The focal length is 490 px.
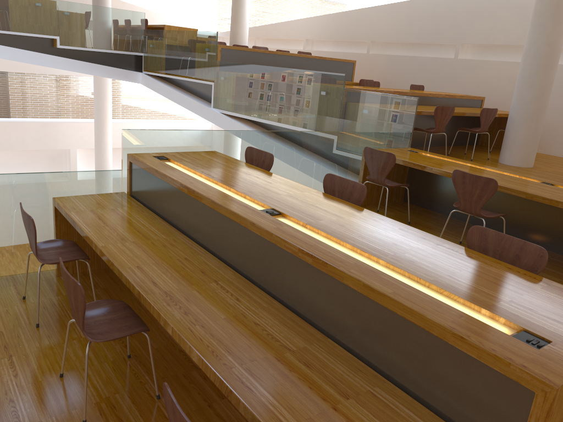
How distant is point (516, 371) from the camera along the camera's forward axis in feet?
4.54

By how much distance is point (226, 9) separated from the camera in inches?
594

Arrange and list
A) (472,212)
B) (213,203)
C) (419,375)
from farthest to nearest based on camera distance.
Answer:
(472,212) → (213,203) → (419,375)

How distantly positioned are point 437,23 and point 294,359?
348 inches

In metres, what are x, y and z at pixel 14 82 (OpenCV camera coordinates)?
(-6.95, -3.34, 12.69)

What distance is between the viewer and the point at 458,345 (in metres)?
1.53

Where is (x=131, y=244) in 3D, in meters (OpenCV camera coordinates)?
(-0.86, 0.19, 2.79)

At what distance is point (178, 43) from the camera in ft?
28.7

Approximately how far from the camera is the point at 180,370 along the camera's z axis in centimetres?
270

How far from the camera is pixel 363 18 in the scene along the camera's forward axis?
1056 cm

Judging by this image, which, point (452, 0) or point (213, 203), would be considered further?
point (452, 0)

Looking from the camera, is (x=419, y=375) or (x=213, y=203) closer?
(x=419, y=375)

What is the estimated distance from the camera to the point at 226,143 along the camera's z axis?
4215mm

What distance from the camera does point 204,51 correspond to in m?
8.20

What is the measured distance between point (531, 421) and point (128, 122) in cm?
1477

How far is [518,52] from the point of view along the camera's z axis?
26.9ft

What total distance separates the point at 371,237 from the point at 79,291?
134cm

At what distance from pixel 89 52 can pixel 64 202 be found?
7090mm

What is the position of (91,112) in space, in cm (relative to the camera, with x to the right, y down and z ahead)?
(-547, -284, 1404)

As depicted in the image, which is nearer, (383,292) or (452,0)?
(383,292)

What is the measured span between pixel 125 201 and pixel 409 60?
25.4 ft

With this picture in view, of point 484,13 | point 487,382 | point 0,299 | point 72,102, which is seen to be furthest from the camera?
point 72,102

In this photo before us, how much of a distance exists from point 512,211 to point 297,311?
3.17m
